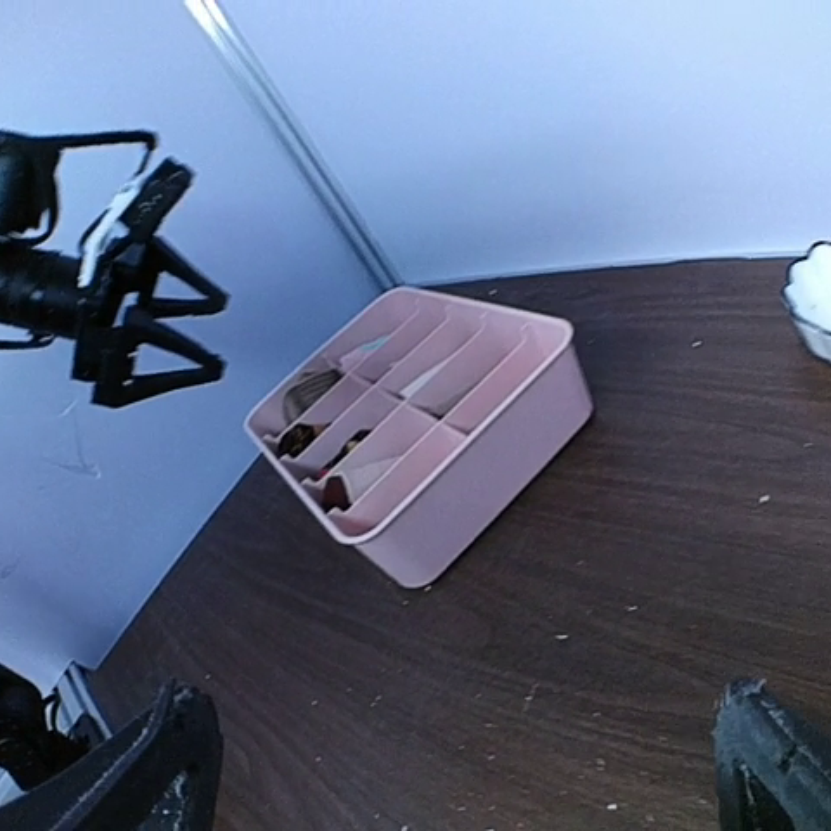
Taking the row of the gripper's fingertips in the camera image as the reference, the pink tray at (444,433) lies above it.
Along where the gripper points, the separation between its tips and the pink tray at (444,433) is 34.6 cm.
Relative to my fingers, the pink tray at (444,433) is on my left.
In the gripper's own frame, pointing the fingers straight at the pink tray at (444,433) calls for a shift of 1.1 cm left and 11.0 cm down.
